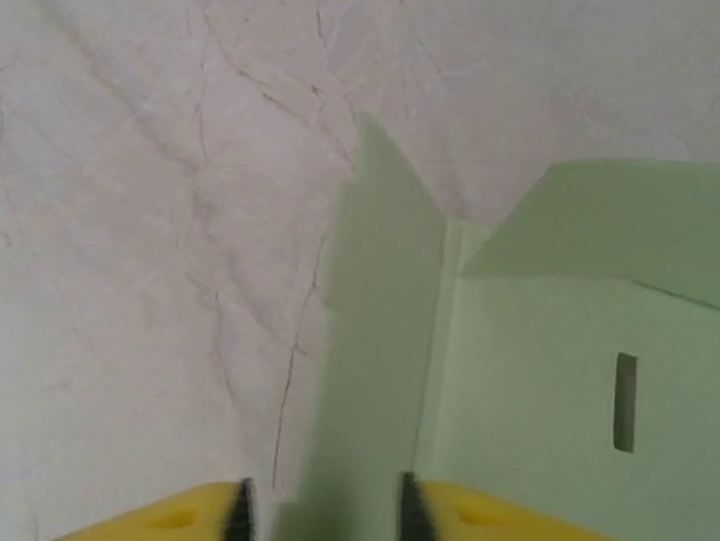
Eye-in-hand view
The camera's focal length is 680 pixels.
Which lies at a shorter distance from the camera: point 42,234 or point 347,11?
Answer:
It's point 42,234.
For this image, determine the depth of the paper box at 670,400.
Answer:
Close to 0.154 m.
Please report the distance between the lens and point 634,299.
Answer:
Depth: 0.158 m.
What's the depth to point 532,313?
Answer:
Maybe 0.154 m.
